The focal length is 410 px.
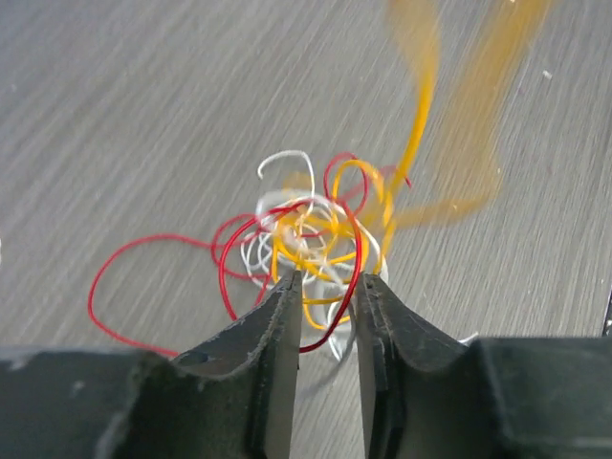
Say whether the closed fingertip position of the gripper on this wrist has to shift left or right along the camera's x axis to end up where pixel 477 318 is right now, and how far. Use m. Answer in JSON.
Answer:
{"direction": "right", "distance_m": 0.104}

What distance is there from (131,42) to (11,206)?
0.14m

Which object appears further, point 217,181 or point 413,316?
point 217,181

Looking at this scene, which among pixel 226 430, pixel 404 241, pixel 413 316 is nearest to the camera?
pixel 226 430

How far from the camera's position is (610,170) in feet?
1.01

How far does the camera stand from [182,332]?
254mm

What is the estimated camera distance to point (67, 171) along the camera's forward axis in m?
0.28

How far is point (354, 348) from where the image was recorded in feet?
0.84

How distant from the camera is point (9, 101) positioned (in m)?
0.29

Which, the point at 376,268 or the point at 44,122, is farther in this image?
the point at 44,122

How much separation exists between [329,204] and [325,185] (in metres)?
0.01

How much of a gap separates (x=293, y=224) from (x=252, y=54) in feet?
0.46

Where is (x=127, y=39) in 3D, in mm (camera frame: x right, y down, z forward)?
(-132, -141, 318)

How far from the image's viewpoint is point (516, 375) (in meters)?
0.03

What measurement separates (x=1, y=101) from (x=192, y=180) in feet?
0.46

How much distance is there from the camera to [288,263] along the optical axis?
0.27 m

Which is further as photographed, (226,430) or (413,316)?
(413,316)

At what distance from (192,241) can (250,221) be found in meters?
0.04

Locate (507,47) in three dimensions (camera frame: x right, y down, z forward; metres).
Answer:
(0.174, -0.158, 0.342)

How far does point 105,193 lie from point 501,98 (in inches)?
11.98

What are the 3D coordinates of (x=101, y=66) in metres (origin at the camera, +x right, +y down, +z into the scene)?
(-0.146, -0.117, 0.309)

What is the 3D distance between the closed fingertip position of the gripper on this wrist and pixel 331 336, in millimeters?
118

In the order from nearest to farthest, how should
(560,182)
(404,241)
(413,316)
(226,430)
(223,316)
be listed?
(226,430) → (413,316) → (223,316) → (404,241) → (560,182)

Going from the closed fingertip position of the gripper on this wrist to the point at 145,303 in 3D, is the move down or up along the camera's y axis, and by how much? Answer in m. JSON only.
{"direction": "down", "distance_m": 0.026}

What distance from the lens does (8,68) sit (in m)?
0.30

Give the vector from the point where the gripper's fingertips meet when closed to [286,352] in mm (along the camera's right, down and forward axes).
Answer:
(-14, 6, -67)

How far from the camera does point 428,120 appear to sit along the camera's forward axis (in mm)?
313
